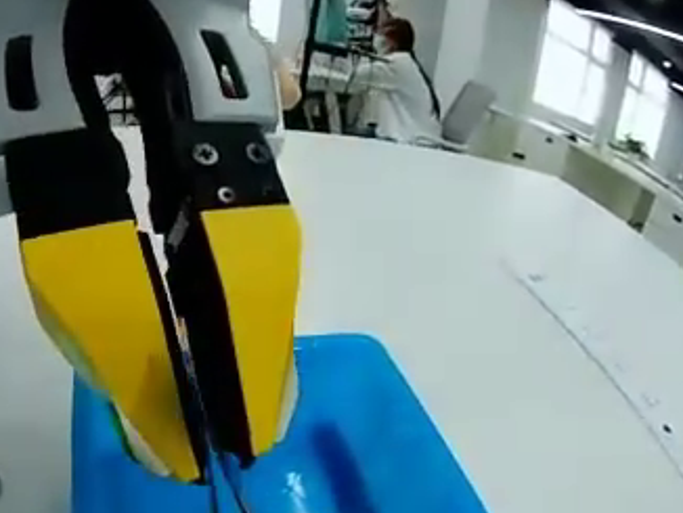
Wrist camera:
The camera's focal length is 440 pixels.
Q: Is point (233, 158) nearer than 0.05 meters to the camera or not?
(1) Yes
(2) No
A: (2) No
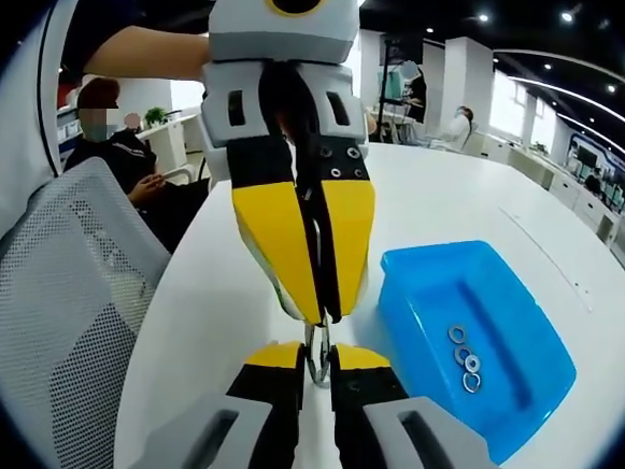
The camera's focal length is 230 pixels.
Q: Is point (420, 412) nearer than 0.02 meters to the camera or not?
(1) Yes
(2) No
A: (2) No
